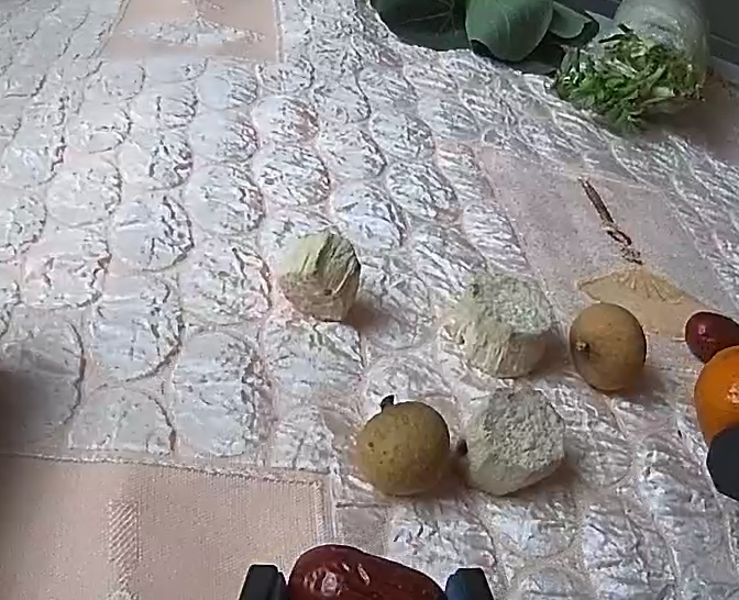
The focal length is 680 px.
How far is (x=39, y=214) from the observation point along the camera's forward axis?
0.23 m

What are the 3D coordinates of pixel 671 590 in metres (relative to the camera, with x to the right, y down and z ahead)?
(0.086, 0.079, 0.165)

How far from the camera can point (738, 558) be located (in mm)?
177

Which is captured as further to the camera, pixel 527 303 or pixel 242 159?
pixel 242 159

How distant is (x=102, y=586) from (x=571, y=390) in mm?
154

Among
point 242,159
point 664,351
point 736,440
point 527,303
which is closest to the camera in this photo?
point 736,440

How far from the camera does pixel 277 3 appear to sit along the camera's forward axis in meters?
0.41

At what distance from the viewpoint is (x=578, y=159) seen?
1.106 ft

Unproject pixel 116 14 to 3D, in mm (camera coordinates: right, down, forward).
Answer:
(-153, -184, 376)

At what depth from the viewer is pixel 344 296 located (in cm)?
20.5

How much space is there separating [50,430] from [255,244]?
101 millimetres

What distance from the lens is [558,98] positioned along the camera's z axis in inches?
15.37

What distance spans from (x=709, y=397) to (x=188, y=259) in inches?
6.69

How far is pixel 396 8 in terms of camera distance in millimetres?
407

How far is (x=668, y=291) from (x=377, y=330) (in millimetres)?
135

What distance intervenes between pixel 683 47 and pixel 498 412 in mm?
308

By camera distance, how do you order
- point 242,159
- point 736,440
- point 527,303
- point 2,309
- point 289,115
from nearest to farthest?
1. point 736,440
2. point 2,309
3. point 527,303
4. point 242,159
5. point 289,115

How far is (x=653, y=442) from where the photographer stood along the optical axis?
0.665ft

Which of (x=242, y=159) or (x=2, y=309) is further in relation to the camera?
(x=242, y=159)

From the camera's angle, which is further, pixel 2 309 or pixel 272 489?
pixel 2 309

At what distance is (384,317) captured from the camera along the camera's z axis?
22.1 centimetres

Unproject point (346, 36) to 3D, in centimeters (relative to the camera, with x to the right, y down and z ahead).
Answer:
(-1.3, -15.8, 38.3)

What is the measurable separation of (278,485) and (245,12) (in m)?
0.33
